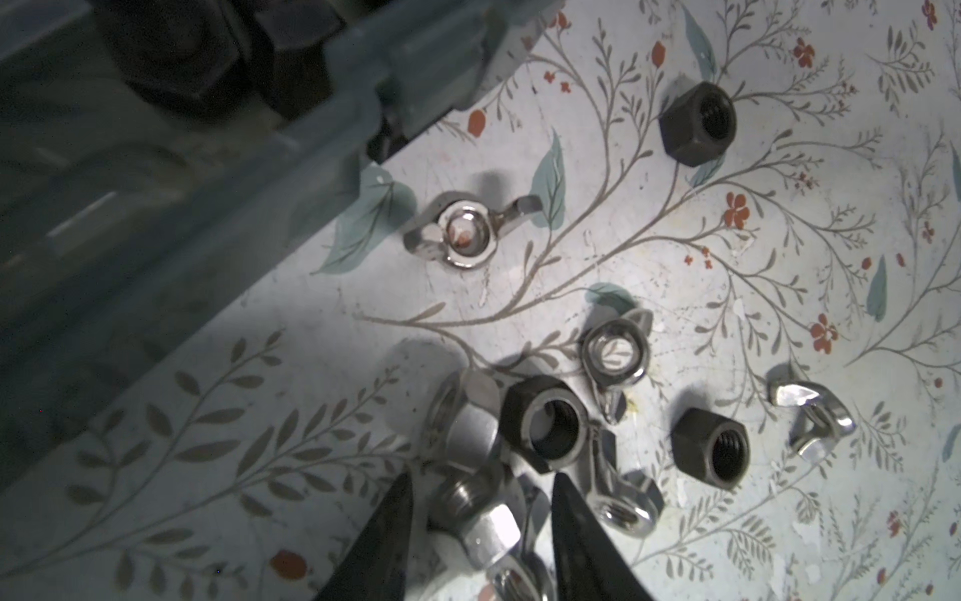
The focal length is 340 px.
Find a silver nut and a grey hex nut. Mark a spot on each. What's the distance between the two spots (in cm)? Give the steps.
Silver nut: pixel (472, 520), depth ~ 7.9 cm
Grey hex nut: pixel (698, 121), depth ~ 11.8 cm
Offset in the image plane ~ 13.3 cm
Depth offset = 11.8 - 7.9 = 3.9 cm
Distance = sqrt(offset in the image plane**2 + depth offset**2) = sqrt(13.3**2 + 3.9**2) = 13.9 cm
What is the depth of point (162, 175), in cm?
8.0
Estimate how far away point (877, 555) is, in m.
0.165
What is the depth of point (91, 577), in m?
0.074
